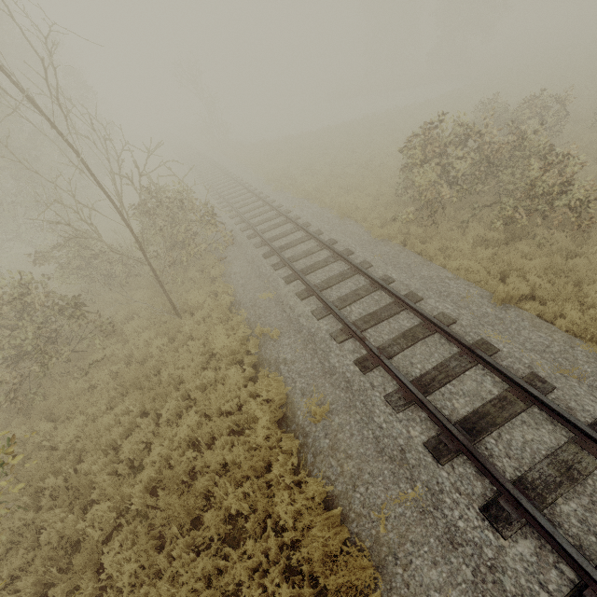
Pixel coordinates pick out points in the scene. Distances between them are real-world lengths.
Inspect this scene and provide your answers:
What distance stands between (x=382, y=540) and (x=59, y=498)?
629 centimetres

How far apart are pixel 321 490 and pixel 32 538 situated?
5667mm

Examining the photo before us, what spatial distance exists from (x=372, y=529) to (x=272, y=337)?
4.58 meters

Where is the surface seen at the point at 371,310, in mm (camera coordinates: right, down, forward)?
(1878, 299, 7656)

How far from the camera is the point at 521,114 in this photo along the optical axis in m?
12.9

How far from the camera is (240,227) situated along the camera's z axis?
1387 cm

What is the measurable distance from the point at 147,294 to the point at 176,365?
14.4ft

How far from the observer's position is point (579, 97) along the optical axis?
57.8ft

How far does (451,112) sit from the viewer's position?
21.7m

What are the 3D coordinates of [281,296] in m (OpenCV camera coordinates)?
(-0.53, -0.07, 9.10)

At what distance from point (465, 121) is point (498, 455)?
9.80 m

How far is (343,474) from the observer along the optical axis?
502 cm

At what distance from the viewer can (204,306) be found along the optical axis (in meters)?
9.97

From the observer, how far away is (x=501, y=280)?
8414 mm

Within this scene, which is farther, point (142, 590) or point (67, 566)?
point (67, 566)

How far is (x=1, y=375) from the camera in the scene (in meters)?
7.39

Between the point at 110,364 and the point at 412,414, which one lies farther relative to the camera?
the point at 110,364

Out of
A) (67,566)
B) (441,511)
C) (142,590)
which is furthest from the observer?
(67,566)

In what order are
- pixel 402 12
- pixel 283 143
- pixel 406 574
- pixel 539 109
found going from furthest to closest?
1. pixel 402 12
2. pixel 283 143
3. pixel 539 109
4. pixel 406 574

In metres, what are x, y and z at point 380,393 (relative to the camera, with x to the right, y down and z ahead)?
(1.59, 1.85, 5.82)

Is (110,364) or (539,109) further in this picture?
(539,109)

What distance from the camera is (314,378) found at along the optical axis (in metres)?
6.62

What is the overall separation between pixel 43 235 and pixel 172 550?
53.2 ft
